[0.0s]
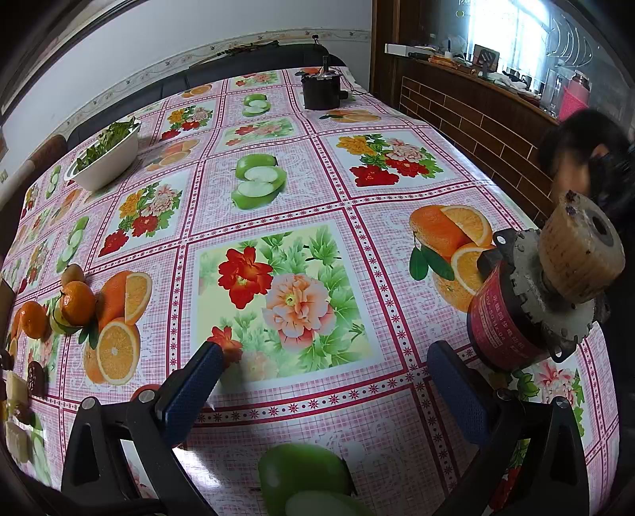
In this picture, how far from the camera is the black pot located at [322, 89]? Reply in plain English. 29.0 cm from the camera.
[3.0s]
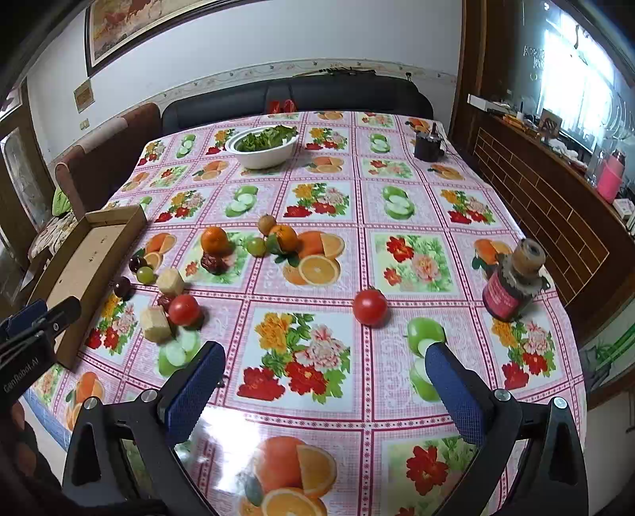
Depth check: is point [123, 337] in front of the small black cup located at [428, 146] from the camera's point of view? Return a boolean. true
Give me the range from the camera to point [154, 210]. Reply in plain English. 38.0 cm or so.
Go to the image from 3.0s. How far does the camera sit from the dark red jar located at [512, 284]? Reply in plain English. Somewhere near 18.8 cm.
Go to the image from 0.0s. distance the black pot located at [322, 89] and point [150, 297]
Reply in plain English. Roughly 34.9 cm in a straight line.
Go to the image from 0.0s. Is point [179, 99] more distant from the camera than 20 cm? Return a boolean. true
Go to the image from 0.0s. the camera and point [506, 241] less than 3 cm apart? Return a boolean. false
